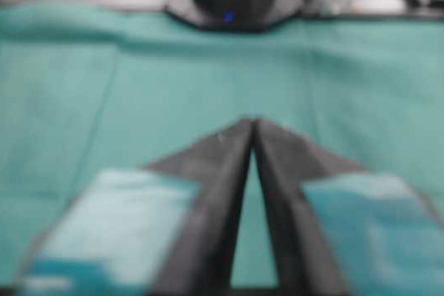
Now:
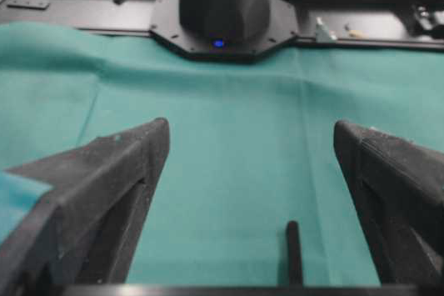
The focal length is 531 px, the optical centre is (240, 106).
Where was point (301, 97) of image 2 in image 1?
[307, 62]
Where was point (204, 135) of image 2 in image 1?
[217, 95]
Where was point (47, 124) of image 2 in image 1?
[74, 88]
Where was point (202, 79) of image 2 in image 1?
[213, 48]
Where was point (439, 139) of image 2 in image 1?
[435, 95]
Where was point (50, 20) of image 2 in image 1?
[70, 1]
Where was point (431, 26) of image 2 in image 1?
[428, 0]
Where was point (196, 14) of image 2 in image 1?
out of view
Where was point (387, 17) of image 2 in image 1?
out of view
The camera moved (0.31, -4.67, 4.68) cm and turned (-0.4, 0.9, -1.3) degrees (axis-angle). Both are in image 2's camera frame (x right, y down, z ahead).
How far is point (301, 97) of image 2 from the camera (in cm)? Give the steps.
Match in image 1: (307, 62)
Lens distortion: small
With the camera's turn undone = (307, 62) rotated by (0.4, -0.9, 1.3) degrees = (300, 60)
Parallax in y = 60 - 97 = -37 px
Pixels from centre = 60 - 106 = -46 px
Depth = (focal length * move down - pixels from centre * move ahead) / parallax = (531 * (-4.67) - (-46) * 4.68) / (-37) = (-2479.77 - (-215.28)) / (-37) = -2264.49 / (-37) = 61.2 cm
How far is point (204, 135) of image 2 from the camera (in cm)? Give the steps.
Match in image 1: (217, 95)
Lens distortion: small
With the camera's turn undone = (217, 95) rotated by (0.4, -0.9, 1.3) degrees = (209, 91)
Parallax in y = 91 - 135 = -44 px
Pixels from centre = 91 - 106 = -15 px
Depth = (focal length * move down - pixels from centre * move ahead) / parallax = (531 * (-4.67) - (-15) * 4.68) / (-44) = (-2479.77 - (-70.2)) / (-44) = -2409.57 / (-44) = 54.8 cm
